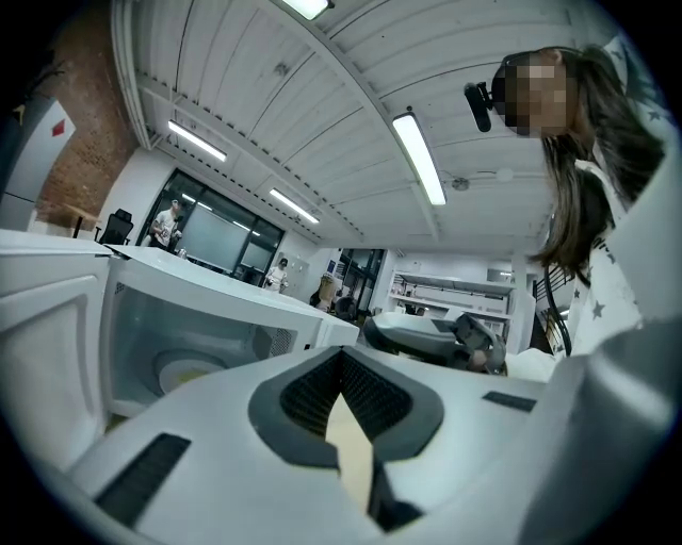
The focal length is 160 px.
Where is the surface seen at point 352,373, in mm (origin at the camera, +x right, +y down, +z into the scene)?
(7, 62, 90)

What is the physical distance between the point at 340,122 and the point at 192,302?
75.95 inches

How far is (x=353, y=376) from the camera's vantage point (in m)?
0.09

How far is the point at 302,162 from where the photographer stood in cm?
196.9

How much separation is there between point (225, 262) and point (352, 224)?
2.86 m

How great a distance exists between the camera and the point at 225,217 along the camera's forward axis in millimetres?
2903

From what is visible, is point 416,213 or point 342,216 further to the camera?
point 342,216

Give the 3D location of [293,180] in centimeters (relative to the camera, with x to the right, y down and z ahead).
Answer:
(-75.9, -147.7, 231.6)

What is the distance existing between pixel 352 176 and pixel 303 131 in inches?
33.79

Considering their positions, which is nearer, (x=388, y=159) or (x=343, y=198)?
(x=388, y=159)

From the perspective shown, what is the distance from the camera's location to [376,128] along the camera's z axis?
123.8cm

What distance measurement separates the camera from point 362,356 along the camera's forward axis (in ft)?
0.30

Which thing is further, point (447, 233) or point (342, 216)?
point (342, 216)

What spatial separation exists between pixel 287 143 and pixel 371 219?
1.92 m

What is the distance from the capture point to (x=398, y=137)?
1210 millimetres

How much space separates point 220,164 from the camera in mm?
2160

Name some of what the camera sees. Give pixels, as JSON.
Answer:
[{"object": "plate", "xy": [185, 373]}]

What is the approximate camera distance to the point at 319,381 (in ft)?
0.26
